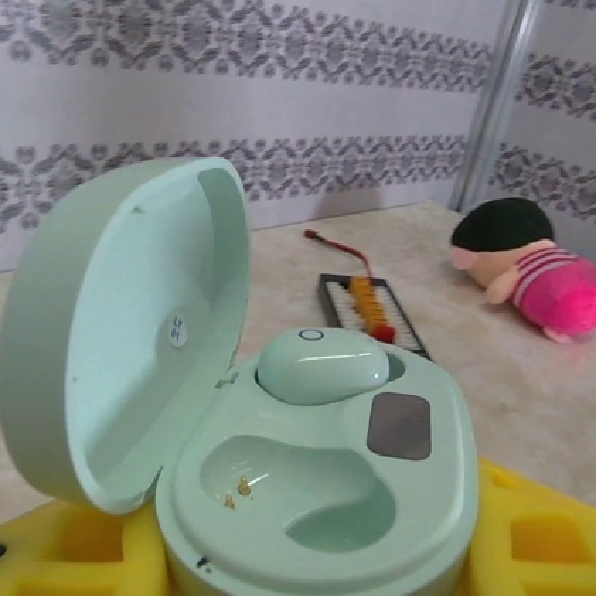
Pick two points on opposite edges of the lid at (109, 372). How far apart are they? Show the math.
Physical size: about 4.1 cm
Opposite edges: (77, 501), (163, 159)
Size in pixels = sqrt((163 - 77)^2 + (501 - 159)^2) = 353 px
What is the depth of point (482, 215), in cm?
58.8
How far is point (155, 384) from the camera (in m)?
0.084
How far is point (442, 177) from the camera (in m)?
0.874
